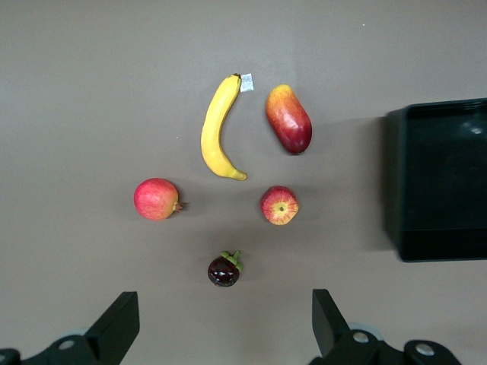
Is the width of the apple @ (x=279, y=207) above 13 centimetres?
No.
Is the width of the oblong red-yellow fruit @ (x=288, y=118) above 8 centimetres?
No.
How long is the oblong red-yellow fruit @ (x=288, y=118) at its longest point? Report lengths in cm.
11.4
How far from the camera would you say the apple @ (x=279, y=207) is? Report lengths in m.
0.515
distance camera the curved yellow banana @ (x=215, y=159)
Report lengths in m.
0.531
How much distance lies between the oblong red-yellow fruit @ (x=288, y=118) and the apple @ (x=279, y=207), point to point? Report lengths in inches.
6.0
